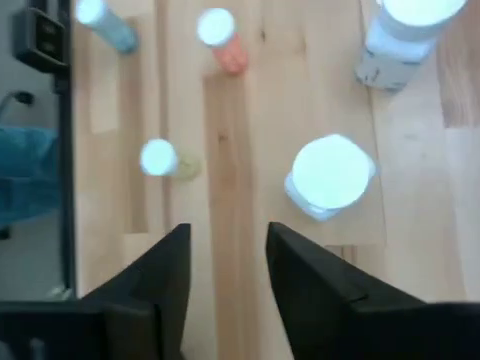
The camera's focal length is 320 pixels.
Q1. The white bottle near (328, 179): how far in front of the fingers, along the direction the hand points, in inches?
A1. 2.6

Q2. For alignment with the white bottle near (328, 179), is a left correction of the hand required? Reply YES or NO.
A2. NO

